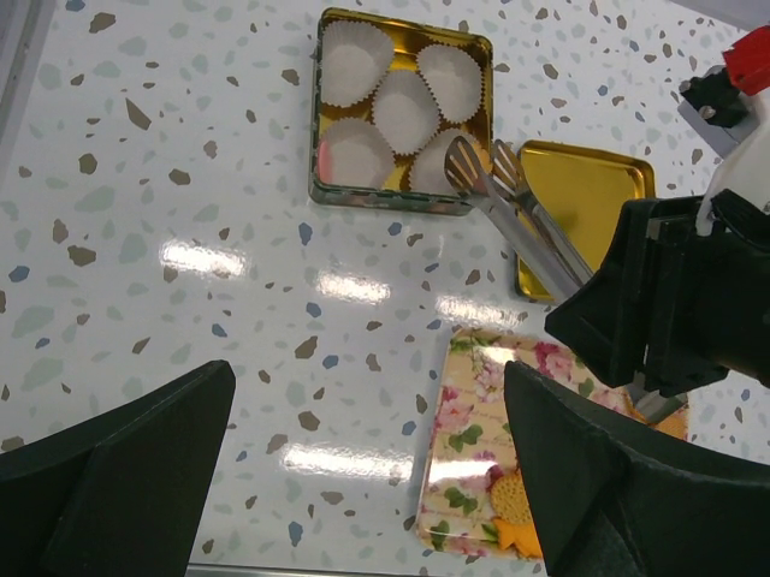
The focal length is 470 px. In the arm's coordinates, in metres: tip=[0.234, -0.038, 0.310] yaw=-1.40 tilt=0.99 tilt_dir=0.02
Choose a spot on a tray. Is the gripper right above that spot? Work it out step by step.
Tray: pixel (472, 445)
Spot straight below the gripper: (306, 359)
Offset right in the picture ≈ 0.163 m
Offset up in the picture ≈ -0.085 m
Picture right, in the arm's axes = (cos(yaw), sin(yaw)) = (cos(-1.40), sin(-1.40)) = (0.170, -0.985)
Picture up, in the arm's axes = (-sin(yaw), cos(yaw)) = (0.985, 0.170)
Move = offset right × picture right + offset up × picture up = 0.163 × (0.170, -0.985) + (-0.085) × (0.985, 0.170) = (-0.056, -0.175) m
Target = tip + move = (0.234, -0.038) + (-0.056, -0.175) = (0.178, -0.213) m
Length of the move = √((-0.056)² + (-0.175)²) = 0.184 m
Lined up (within 0.02 m)? 0.184 ≥ 0.02, so no
